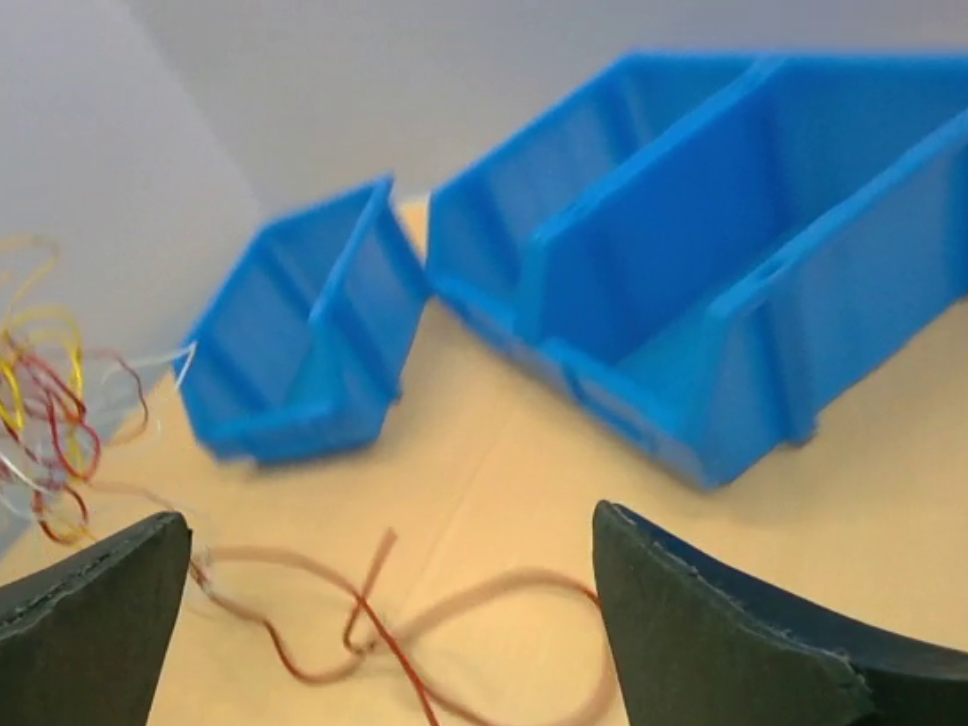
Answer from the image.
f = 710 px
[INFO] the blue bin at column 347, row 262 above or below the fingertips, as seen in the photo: above
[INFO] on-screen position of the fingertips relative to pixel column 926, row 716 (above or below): above
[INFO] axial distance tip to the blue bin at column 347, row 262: 35.5cm
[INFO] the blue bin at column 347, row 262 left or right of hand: left
